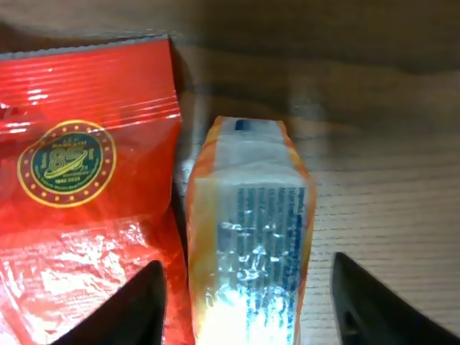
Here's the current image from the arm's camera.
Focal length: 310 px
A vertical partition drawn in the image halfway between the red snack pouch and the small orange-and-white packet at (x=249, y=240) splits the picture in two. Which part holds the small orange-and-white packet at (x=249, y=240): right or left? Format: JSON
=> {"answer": "right"}
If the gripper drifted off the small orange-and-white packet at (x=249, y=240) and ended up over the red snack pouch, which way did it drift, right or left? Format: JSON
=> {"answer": "left"}
